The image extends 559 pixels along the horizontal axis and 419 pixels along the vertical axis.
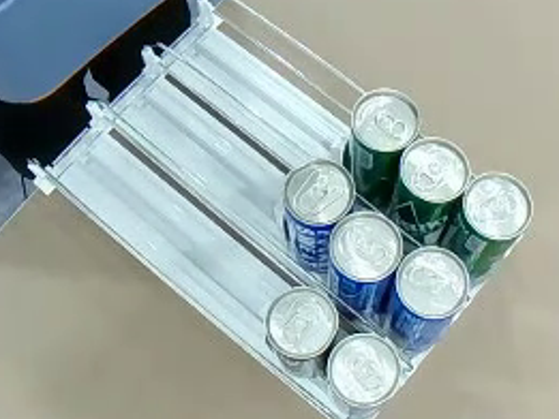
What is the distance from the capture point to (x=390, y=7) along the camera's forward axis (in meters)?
0.761

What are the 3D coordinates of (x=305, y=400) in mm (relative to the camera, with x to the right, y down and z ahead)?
(21, 161, 637)

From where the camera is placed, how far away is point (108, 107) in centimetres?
72.5

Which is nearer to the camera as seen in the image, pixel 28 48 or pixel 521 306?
pixel 28 48

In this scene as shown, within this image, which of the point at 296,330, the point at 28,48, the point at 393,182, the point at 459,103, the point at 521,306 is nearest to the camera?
the point at 28,48

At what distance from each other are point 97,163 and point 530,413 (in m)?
0.454

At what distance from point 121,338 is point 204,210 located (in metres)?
0.137

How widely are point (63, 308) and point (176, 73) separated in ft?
0.817

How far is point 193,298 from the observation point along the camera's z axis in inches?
26.24

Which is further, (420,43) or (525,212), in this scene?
(420,43)

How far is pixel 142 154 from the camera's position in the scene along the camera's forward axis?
0.716 metres

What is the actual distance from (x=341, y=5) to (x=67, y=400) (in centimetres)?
46.4

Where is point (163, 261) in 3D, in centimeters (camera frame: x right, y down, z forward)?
(-10.3, 4.6, 67.9)

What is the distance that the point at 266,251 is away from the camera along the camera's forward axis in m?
0.677

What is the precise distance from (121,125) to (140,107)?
0.025 meters

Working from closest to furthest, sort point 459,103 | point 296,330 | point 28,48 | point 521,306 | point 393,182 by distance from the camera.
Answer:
point 28,48 < point 296,330 < point 393,182 < point 521,306 < point 459,103

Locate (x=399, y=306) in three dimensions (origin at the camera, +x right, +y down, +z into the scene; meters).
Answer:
(0.083, 0.067, 0.524)

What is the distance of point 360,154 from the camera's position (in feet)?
1.881

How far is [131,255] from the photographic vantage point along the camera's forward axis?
0.687m

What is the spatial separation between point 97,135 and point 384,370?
14.49 inches

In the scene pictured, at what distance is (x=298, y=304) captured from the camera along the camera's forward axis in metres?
0.538

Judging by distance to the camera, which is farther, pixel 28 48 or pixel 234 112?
pixel 234 112

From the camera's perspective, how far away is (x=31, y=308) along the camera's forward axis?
67.6 centimetres
